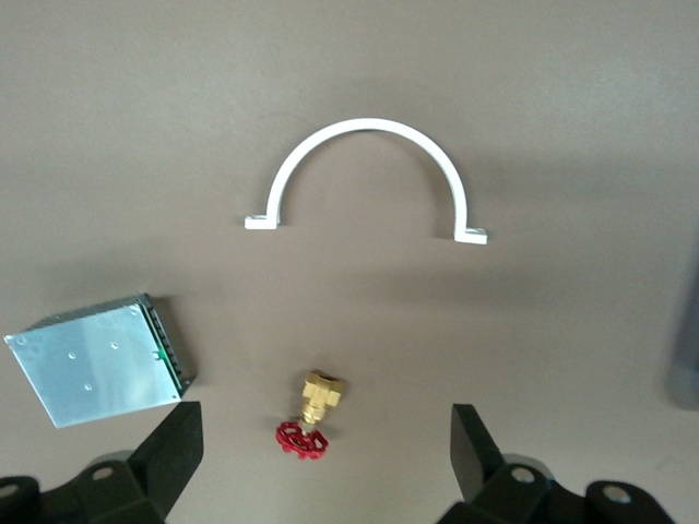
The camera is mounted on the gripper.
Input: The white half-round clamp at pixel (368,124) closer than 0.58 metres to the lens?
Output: yes
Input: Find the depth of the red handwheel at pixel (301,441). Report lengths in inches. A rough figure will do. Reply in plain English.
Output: Seen from the camera, the red handwheel at pixel (301,441) lies at a depth of 16 inches.
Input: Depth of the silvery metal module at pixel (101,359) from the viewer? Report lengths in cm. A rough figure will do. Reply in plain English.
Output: In this image, the depth of the silvery metal module at pixel (101,359) is roughly 37 centimetres.
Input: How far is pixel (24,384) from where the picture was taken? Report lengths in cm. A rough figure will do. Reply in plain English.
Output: Measured from the camera, pixel (24,384) is 42 centimetres away.
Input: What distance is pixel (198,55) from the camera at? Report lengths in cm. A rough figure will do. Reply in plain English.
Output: Pixel (198,55) appears at a camera distance of 33 centimetres.
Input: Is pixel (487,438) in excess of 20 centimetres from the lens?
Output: no
